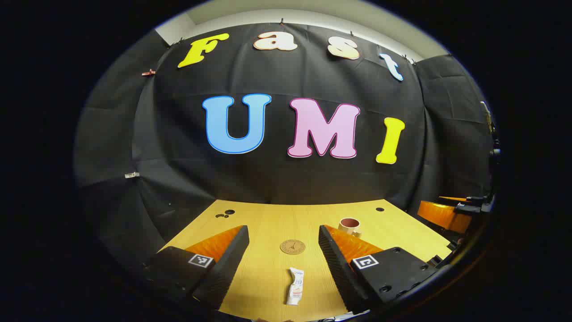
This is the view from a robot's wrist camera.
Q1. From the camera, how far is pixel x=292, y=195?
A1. Roughly 74.2 cm from the viewpoint.

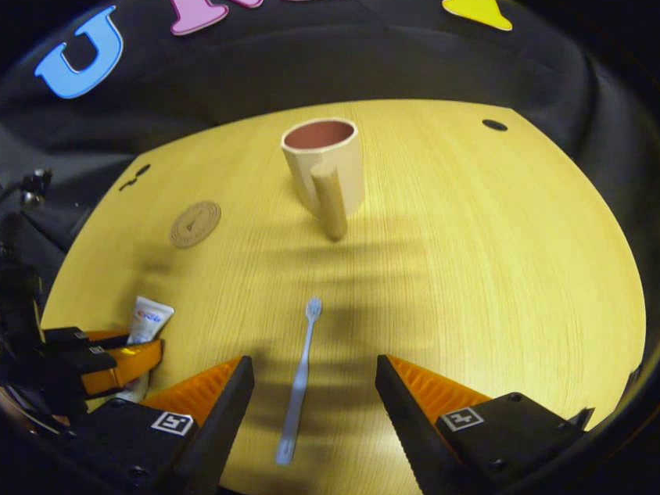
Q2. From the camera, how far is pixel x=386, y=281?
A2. Roughly 23.1 cm from the viewpoint.

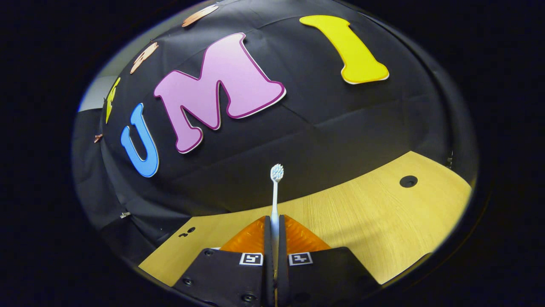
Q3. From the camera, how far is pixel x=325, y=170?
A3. Roughly 36.8 cm from the viewpoint.

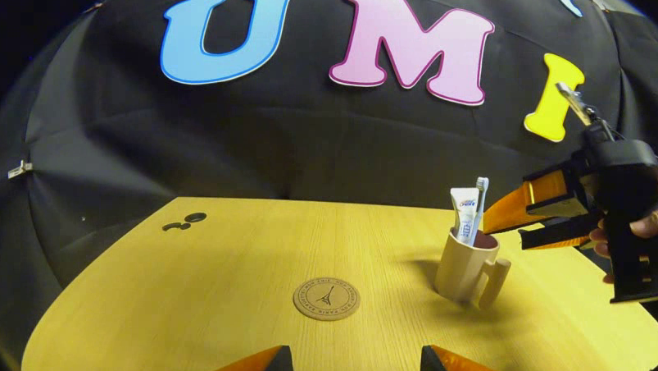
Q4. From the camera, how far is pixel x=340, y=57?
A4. Roughly 49.5 cm from the viewpoint.

